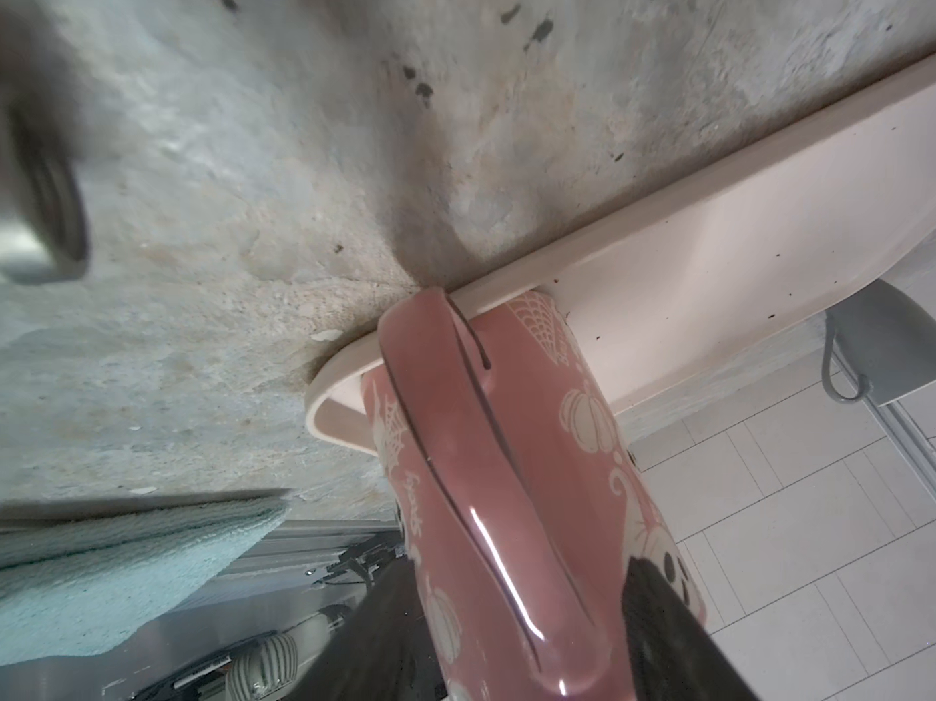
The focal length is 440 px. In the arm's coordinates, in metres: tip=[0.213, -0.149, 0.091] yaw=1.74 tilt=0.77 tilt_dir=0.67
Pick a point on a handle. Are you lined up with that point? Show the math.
Handle: pixel (478, 468)
Spot straight below the gripper: (502, 547)
Gap right in the picture: about 0.001 m
Gap up in the picture: about 0.010 m
Picture right, in the arm's axes = (cos(yaw), sin(yaw)) = (cos(1.74), sin(1.74)) = (-0.168, 0.986)
Picture up, in the arm's axes = (-sin(yaw), cos(yaw)) = (-0.986, -0.168)
Move = gap right * picture right + gap up * picture up = 0.001 * (-0.168, 0.986) + 0.010 * (-0.986, -0.168) = (-0.010, -0.001) m
Target = tip + move = (0.213, -0.149) + (-0.010, -0.001) = (0.203, -0.150) m
Distance to move = sqrt((-0.010)^2 + (-0.001)^2) = 0.010 m
Lined up (within 0.02 m)? 0.010 < 0.02, so yes
